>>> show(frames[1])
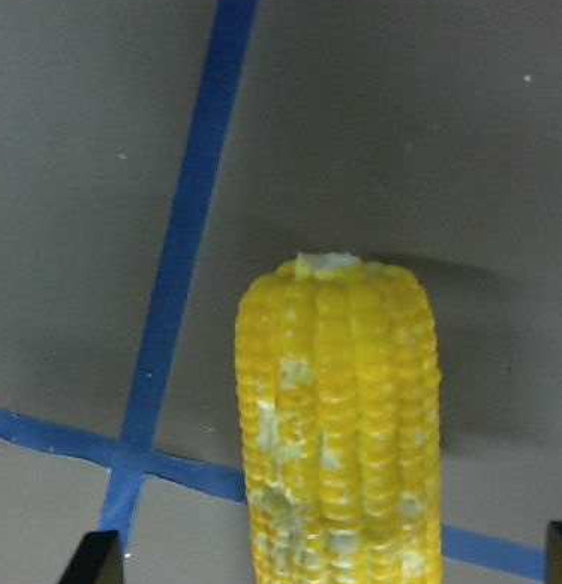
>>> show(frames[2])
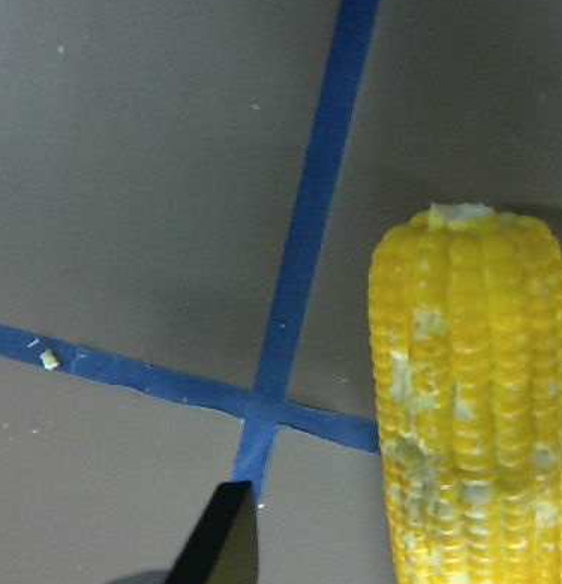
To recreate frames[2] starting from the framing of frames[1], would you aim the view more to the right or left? Left.
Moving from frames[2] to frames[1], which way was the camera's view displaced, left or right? Right.
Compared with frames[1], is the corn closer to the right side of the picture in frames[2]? Yes.
